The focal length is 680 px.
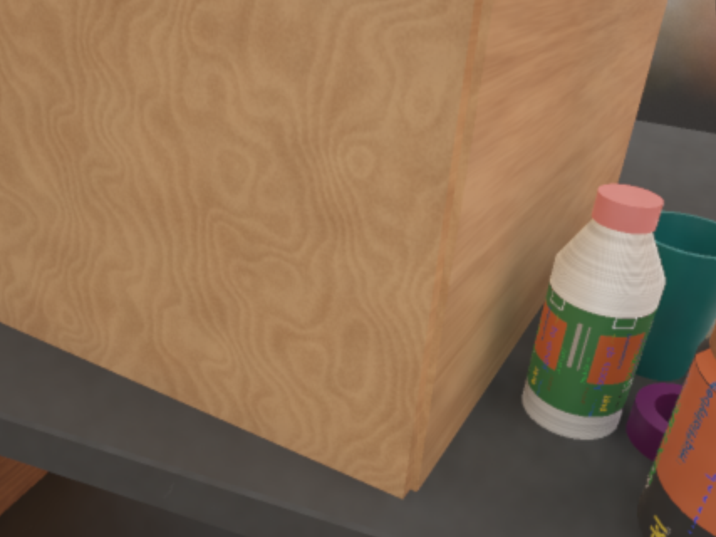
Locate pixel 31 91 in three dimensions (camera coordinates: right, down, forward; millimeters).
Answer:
(-145, -78, 320)

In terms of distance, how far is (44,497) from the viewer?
127.6cm

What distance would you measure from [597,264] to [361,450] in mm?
139

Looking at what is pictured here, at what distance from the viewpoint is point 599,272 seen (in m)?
0.310

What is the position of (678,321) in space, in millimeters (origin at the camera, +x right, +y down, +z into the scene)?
(182, 30, 374)

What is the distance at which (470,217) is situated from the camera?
0.256m

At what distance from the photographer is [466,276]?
0.903 ft

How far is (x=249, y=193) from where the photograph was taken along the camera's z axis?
279 millimetres

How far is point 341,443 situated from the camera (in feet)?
1.008

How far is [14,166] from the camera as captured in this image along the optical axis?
13.63 inches

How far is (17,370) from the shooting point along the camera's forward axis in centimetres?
36.8

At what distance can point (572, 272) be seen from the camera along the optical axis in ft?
1.043

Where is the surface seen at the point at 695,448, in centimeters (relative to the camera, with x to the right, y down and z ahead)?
(12.9, 6.9, 24.8)
